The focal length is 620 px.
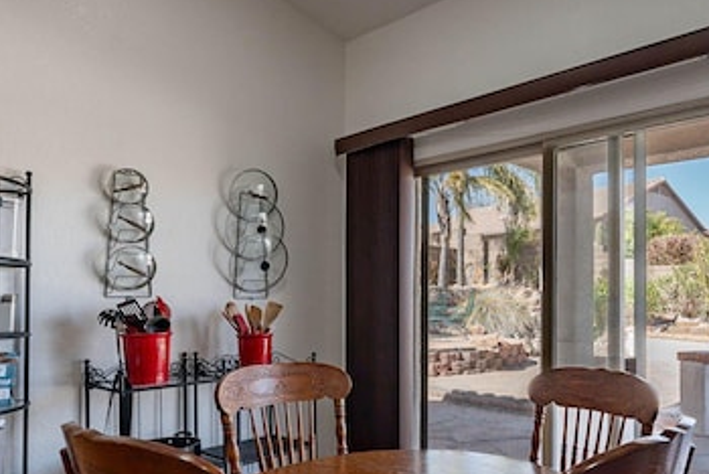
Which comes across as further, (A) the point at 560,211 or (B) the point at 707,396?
(A) the point at 560,211

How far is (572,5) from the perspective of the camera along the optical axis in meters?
2.56

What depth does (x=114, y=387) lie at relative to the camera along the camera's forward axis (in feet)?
8.87

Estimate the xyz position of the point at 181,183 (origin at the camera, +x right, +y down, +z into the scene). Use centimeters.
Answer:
(-78, -23, 317)

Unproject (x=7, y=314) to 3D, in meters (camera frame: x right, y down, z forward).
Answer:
(-1.24, 0.30, 2.53)

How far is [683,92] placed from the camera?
216 cm

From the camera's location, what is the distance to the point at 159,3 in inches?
125

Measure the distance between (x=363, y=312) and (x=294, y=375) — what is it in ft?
3.69

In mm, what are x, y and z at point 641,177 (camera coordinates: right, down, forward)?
(1160, -246, 2392)

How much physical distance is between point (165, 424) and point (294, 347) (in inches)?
29.7

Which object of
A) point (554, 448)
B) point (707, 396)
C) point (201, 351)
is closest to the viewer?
point (707, 396)

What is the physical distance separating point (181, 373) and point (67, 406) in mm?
440

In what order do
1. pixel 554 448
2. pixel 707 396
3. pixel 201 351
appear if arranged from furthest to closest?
pixel 201 351 > pixel 554 448 > pixel 707 396

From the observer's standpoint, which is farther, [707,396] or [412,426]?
[412,426]

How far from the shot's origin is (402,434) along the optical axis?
314cm

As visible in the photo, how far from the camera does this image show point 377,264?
333cm

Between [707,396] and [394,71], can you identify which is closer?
[707,396]

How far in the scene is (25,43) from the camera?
9.27 ft

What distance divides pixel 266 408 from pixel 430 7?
217 cm

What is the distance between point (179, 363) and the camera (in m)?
2.97

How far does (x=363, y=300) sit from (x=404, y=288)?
0.28m

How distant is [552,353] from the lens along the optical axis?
2.60 m

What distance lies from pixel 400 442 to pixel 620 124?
1875 mm
